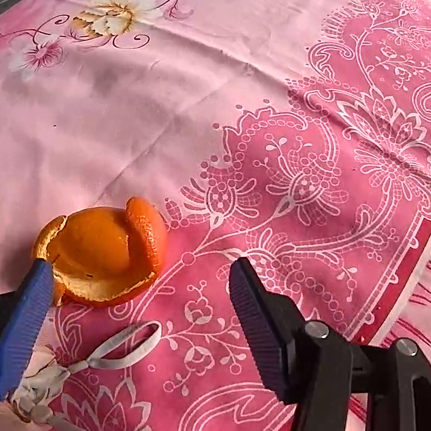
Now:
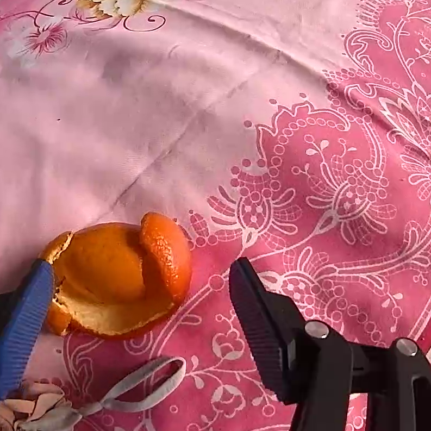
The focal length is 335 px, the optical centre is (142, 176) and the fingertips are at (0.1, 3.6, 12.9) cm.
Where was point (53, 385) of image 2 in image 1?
[46, 347]
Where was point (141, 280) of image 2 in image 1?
[126, 254]
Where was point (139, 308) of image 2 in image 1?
[123, 280]
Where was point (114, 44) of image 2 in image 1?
[104, 60]
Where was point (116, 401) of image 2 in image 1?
[100, 360]
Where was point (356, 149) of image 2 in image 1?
[312, 144]
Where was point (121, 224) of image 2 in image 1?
[108, 208]
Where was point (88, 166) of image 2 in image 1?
[79, 164]
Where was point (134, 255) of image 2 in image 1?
[120, 233]
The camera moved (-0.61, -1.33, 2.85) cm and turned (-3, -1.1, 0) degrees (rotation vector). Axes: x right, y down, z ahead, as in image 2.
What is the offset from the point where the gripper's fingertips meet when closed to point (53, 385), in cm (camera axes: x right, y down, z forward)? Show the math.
Same point in image 1: (46, 347)
Lens distortion: too large to triangulate
Depth by eye ≈ 11.8 cm
Right of the camera ≈ -3.8 cm
Down from the camera ≈ 8.8 cm
Offset = (right, down, depth) - fingertips = (-3.8, 8.8, 11.8) - (0.1, 3.6, 12.9) = (-3.9, 5.2, -1.1) cm
If I closed now, would that point be between the fingertips? no
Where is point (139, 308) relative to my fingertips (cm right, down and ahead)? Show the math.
Same point in image 1: (123, 280)
Lens distortion: too large to triangulate
Depth by eye ≈ 12.2 cm
Right of the camera ≈ -0.1 cm
Down from the camera ≈ 5.1 cm
Offset = (right, down, depth) - fingertips = (-0.1, 5.1, 12.2) - (0.1, 3.6, 12.9) = (-0.2, 1.5, -0.7) cm
If I closed now, would that point be between the fingertips? maybe
